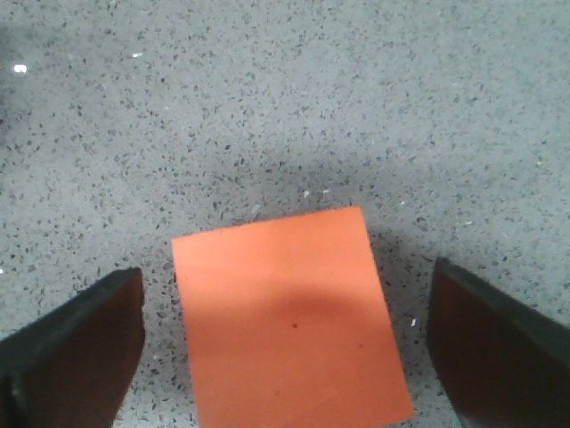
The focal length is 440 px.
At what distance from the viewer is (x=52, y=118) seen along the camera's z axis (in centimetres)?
20.0

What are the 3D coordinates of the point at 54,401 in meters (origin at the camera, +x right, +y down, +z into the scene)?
(-0.037, 0.033, 0.070)

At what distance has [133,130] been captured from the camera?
203 mm

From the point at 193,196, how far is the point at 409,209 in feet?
0.33

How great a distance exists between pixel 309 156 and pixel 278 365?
0.11 metres

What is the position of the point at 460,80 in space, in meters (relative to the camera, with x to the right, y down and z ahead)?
(0.091, -0.059, 0.230)

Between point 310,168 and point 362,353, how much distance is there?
0.10 m

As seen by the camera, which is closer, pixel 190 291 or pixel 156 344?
pixel 190 291

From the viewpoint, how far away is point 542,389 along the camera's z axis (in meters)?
0.07

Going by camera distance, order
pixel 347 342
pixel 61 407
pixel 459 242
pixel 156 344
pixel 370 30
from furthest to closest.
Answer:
pixel 370 30
pixel 459 242
pixel 156 344
pixel 347 342
pixel 61 407

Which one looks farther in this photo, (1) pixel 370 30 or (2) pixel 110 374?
(1) pixel 370 30

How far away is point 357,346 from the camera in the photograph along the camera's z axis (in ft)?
0.42

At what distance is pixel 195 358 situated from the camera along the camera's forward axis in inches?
4.78

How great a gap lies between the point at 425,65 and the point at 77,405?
0.22 metres

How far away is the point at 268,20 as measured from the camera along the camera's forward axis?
22.9cm

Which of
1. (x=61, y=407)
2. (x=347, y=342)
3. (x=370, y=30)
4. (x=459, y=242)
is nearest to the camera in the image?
(x=61, y=407)

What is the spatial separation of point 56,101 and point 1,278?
0.08 meters

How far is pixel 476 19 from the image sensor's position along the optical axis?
24.3 cm

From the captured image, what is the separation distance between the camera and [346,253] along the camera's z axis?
0.14 metres

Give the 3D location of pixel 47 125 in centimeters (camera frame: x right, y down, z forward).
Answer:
(-10.8, -3.1, 19.9)

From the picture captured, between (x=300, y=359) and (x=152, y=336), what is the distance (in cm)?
8.0

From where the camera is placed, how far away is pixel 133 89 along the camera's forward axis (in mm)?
209

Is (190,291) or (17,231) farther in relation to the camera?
(17,231)
